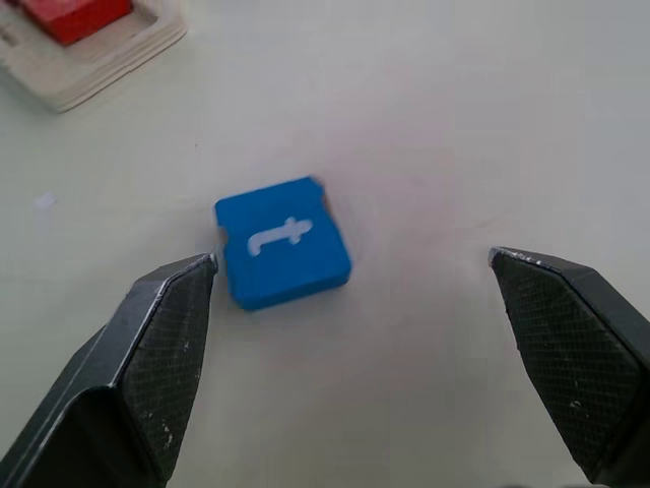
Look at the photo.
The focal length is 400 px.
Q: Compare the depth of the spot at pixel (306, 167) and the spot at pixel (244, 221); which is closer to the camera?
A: spot at pixel (244, 221)
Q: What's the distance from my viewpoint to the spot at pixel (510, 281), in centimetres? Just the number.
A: 9.0
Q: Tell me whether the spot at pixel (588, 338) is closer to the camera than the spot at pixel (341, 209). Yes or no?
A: Yes
